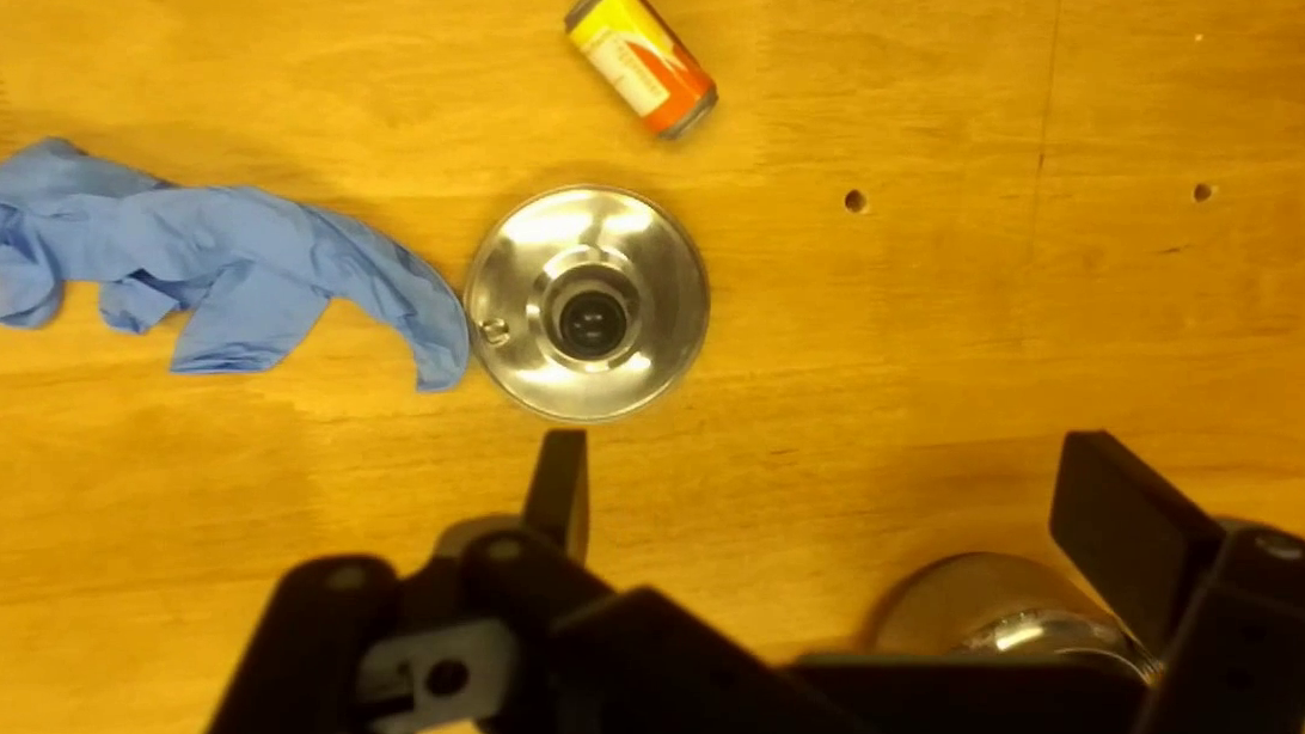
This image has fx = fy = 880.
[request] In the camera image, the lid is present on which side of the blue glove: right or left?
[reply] right
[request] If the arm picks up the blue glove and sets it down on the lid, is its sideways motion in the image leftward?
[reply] no
